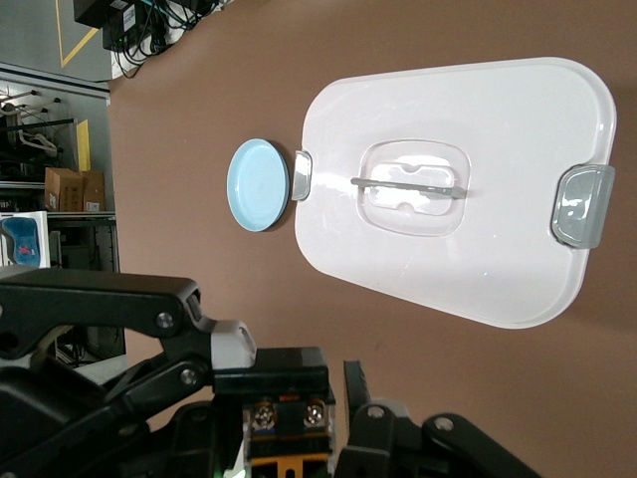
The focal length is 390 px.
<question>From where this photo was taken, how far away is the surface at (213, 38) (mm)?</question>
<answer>848mm.</answer>
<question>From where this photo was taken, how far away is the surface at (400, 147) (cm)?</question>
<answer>40.1cm.</answer>
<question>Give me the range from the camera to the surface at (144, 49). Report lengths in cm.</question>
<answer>102.5cm.</answer>
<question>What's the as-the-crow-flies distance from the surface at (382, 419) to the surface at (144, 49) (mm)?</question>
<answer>1181mm.</answer>
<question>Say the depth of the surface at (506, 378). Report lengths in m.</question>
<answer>0.491m.</answer>
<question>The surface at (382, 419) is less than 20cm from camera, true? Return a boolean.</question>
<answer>True</answer>
